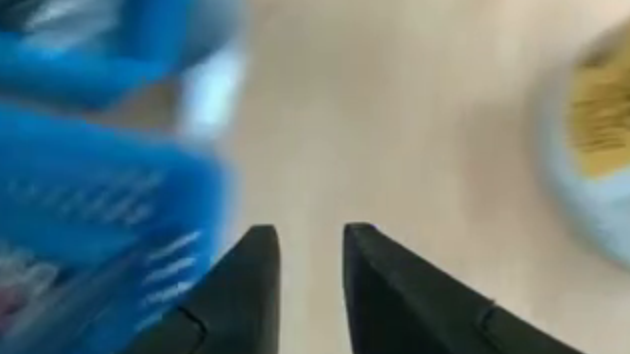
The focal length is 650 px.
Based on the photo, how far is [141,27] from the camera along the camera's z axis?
188 millimetres

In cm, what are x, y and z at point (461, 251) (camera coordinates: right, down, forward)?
(5.6, 2.9, 26.4)

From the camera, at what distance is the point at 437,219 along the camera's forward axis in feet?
0.868

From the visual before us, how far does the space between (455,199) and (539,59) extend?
0.089 m

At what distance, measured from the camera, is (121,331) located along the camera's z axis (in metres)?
0.174

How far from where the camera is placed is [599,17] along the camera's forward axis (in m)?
0.334

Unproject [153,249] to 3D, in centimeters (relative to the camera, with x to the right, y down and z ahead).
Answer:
(-4.8, 2.1, 18.6)

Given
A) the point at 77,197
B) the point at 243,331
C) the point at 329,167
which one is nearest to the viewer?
the point at 243,331

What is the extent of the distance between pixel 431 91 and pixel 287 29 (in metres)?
0.068

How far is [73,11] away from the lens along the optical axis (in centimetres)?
18.3

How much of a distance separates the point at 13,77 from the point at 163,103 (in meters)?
0.065

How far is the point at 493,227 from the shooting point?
273 millimetres

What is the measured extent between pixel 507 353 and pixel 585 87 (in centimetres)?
22.7

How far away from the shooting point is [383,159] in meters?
0.265

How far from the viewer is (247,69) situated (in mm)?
255

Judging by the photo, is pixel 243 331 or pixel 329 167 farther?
pixel 329 167

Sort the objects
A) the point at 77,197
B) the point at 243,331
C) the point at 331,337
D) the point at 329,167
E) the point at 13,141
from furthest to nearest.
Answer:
the point at 329,167
the point at 331,337
the point at 77,197
the point at 13,141
the point at 243,331

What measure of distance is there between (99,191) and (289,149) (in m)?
0.085

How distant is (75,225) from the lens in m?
0.203

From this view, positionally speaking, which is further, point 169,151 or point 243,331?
point 169,151

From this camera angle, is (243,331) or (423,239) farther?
(423,239)

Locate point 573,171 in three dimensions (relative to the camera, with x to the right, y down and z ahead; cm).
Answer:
(10.2, -0.3, 27.3)
